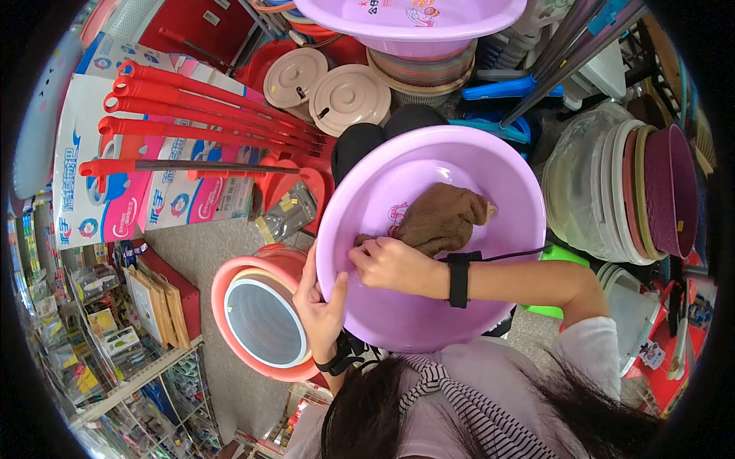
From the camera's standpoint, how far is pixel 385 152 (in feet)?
0.76

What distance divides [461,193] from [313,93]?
1.596 feet

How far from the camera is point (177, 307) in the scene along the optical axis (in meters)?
0.82

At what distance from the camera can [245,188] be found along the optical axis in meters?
0.85

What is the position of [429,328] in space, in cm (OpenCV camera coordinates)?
(10.1, 16.2, 33.8)

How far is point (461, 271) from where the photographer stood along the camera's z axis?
0.27 metres

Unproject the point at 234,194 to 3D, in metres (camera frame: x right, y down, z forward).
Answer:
(-0.500, -0.123, 0.789)

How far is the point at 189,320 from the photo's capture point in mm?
920

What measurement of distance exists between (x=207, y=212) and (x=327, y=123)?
0.48 meters

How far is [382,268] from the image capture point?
0.930 feet

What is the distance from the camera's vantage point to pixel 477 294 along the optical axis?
25.7cm

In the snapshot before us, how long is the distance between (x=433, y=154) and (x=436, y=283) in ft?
0.62

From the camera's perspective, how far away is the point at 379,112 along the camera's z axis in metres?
0.55

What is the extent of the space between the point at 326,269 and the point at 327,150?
2.087 feet

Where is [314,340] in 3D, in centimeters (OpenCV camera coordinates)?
(-6.7, 15.0, 27.6)

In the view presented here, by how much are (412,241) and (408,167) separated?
0.384ft

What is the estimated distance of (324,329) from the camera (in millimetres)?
265
